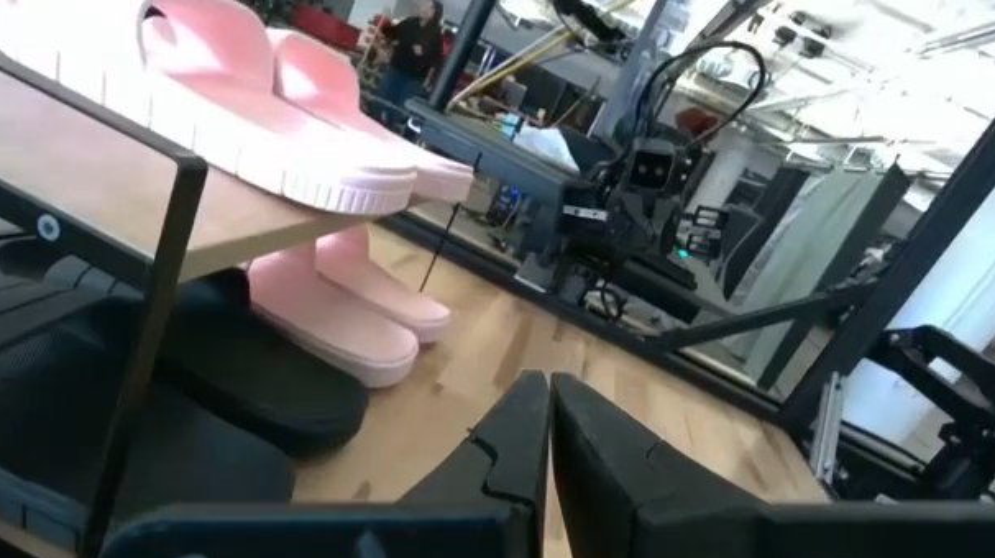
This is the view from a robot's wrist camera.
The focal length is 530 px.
From the wrist cam's point of view, where is the pink slide seen at column 316, row 71 relative to the gripper's aim, horizontally and vertically? Round it.
left 0.15 m, then up 0.08 m
How far must the arm move sideways so the gripper is aligned with the black slide seen at column 253, row 378? Round it.
left 0.16 m
how far forward must the claw go to be level with the black slide seen at column 253, row 378
Round it.
0.19 m
